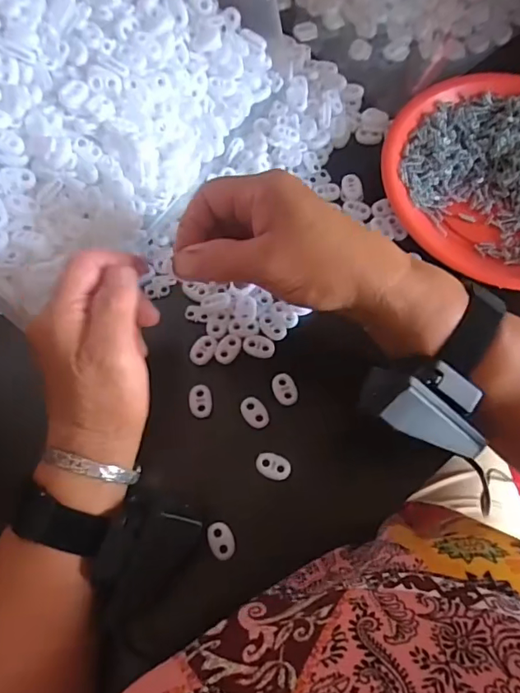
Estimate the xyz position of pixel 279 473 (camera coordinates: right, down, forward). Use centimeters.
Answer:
(1.3, 8.3, 33.2)

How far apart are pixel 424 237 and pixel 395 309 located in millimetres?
140

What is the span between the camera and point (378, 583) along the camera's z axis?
21.8 cm

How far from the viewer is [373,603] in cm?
20.9

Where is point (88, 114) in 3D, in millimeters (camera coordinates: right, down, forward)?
(-116, -157, 342)

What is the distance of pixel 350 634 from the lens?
0.20m

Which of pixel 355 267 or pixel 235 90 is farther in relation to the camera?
pixel 235 90

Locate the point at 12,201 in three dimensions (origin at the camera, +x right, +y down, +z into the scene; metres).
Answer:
(-0.160, -0.094, 0.327)

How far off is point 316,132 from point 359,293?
20.7 cm

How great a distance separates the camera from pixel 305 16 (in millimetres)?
469

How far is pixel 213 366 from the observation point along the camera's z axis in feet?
1.19

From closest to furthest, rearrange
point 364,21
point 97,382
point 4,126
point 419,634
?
point 419,634 → point 97,382 → point 4,126 → point 364,21

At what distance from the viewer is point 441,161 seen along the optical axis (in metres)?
0.40

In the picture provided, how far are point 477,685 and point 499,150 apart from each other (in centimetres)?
37.6

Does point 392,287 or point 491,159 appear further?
point 491,159

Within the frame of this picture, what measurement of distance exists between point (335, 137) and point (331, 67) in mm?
72

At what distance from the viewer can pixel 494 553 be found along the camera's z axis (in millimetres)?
213

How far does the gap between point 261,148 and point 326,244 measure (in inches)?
7.19

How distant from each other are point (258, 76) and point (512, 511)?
1.616ft

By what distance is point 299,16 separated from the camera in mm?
468

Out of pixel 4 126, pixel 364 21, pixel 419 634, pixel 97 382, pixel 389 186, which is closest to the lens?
pixel 419 634

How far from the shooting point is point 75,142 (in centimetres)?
34.2

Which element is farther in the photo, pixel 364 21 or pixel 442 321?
pixel 364 21
